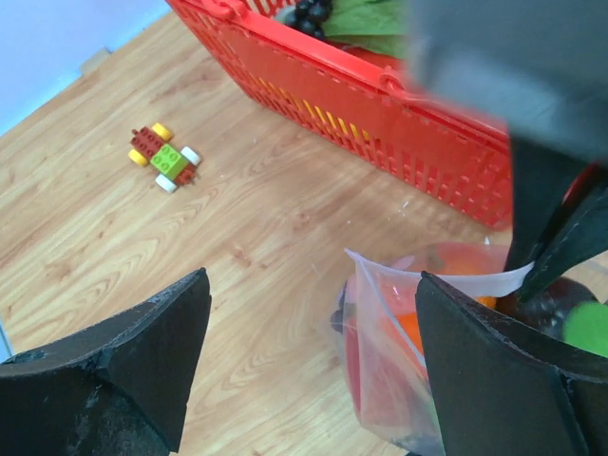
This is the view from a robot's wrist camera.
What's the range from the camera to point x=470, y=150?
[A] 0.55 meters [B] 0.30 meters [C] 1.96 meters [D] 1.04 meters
B
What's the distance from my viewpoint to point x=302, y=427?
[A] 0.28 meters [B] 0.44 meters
B
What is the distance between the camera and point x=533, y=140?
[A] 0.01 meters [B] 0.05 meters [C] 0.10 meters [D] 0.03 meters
C
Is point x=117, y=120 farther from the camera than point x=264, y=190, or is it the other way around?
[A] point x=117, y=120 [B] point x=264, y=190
A
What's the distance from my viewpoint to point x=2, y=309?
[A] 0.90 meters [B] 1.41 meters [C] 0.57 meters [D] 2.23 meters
C
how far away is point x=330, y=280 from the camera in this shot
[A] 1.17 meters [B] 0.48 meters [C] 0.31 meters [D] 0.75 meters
B
